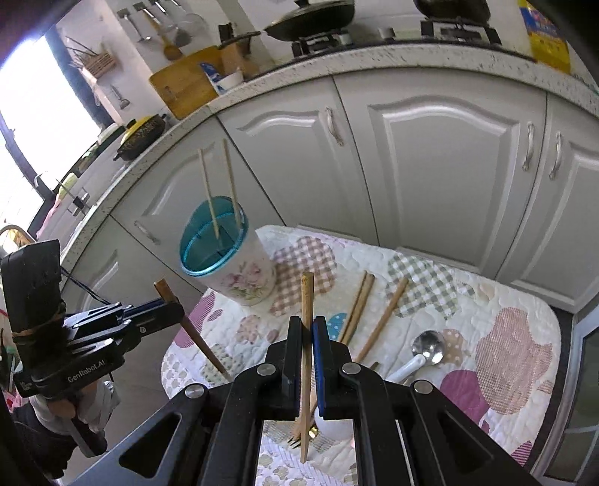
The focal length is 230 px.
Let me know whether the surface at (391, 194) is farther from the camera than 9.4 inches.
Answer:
Yes
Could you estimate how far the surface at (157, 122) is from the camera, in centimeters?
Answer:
69.1 centimeters
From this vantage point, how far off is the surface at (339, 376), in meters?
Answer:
0.075 meters
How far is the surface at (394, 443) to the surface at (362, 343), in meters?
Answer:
0.233 meters
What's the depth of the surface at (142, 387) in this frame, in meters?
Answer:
0.617 meters
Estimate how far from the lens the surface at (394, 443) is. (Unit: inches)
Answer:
1.7 inches
